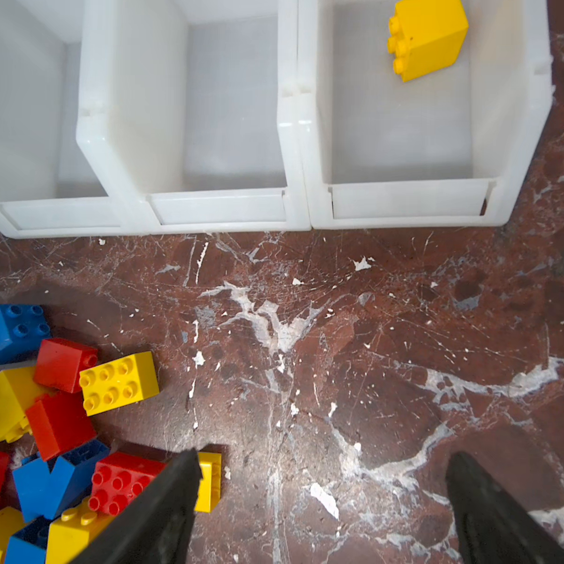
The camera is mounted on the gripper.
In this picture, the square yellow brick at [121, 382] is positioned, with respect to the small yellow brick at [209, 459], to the left.
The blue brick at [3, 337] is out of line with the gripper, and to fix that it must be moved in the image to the right.
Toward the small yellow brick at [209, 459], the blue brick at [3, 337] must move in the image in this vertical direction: down.
